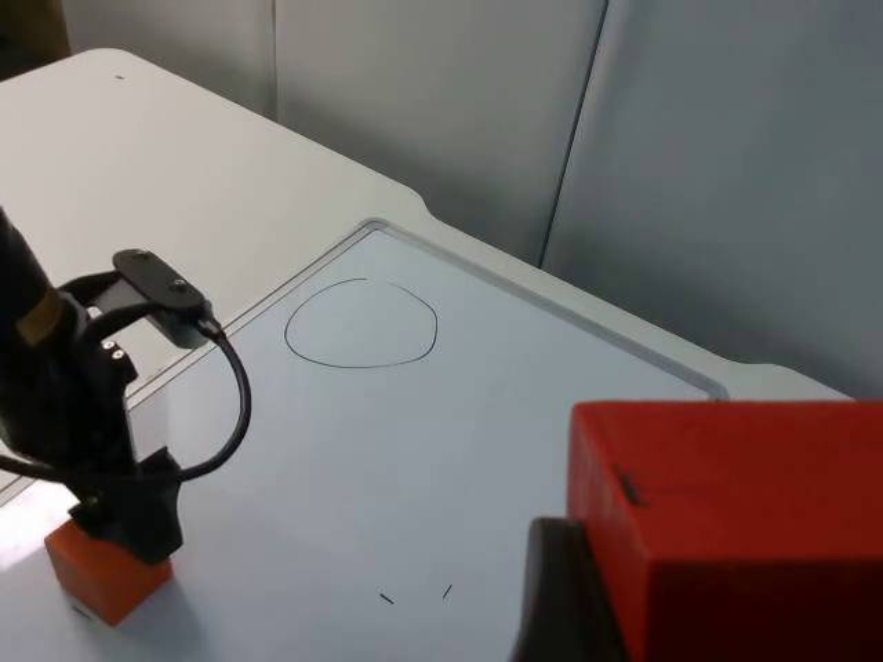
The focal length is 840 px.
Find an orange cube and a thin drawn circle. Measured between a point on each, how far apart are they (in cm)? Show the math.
Orange cube: at (104, 577), depth ≈ 49.1 cm
Thin drawn circle: at (360, 324), depth ≈ 74.8 cm
Difference across the image ≈ 19.9 cm
Depth difference = 74.8 - 49.1 = 25.7 cm
Straight-line distance = sqrt(difference across the image^2 + depth difference^2) = sqrt(19.9^2 + 25.7^2) = 32.5 cm
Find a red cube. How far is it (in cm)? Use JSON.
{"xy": [745, 510], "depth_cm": 8.7}
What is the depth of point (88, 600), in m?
0.515
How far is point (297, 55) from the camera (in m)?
1.001
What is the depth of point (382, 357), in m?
0.721
